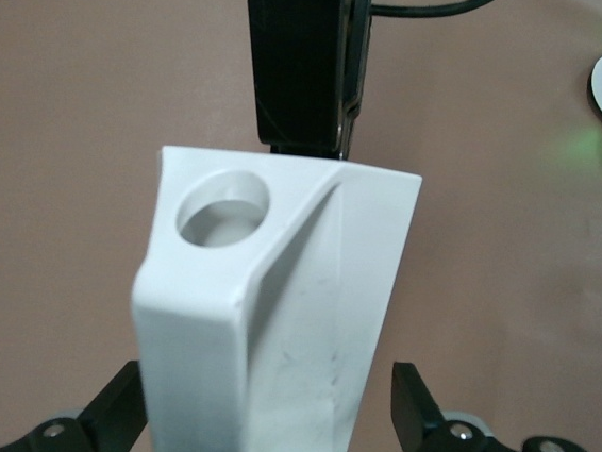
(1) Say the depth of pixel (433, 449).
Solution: Approximately 3.8 inches
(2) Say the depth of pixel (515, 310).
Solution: Approximately 22.4 inches
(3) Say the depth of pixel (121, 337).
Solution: Approximately 18.5 inches
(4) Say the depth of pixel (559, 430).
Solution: Approximately 21.4 inches
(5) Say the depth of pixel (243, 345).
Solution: Approximately 3.7 inches
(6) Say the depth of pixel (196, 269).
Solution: Approximately 3.6 inches
